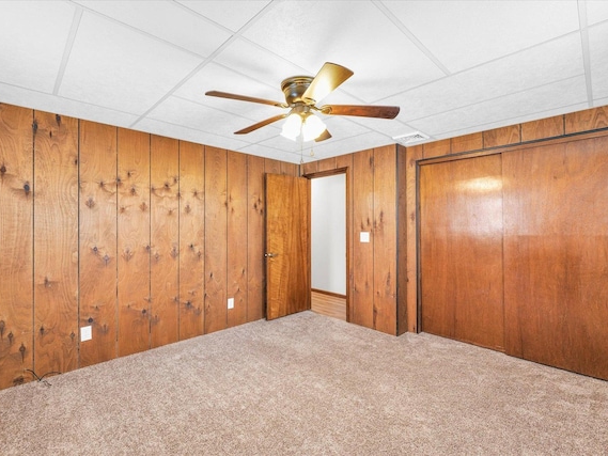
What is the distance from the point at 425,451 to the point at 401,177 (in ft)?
9.17

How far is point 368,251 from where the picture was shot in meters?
3.97

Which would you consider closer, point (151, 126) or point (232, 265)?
point (151, 126)

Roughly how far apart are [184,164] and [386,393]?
3026mm

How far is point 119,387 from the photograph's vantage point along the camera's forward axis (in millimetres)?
2431

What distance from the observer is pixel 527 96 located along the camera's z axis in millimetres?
2377

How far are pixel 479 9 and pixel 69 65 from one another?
2.27 m

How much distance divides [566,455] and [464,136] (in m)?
2.84

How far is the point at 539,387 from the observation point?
2.54 m

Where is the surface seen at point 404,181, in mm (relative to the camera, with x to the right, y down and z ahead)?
(1252, -589, 3853)

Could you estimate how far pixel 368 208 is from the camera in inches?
156

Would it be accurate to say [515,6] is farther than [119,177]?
No

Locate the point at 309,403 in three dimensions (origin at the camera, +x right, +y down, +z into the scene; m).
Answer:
(0.04, 1.30, 2.26)

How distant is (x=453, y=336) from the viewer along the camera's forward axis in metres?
3.57

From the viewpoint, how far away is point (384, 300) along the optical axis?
379 centimetres

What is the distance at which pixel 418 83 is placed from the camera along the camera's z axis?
2129 mm

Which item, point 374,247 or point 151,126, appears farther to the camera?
point 374,247

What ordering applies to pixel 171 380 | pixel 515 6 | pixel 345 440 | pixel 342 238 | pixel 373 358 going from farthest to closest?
pixel 342 238 > pixel 373 358 > pixel 171 380 > pixel 345 440 > pixel 515 6

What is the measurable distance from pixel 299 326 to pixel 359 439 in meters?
2.12

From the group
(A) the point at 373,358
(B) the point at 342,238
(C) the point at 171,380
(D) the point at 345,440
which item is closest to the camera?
(D) the point at 345,440

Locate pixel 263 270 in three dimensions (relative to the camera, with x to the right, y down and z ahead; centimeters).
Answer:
(-58, 61, 428)

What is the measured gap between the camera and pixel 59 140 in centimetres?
261

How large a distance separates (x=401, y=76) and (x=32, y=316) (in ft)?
11.3
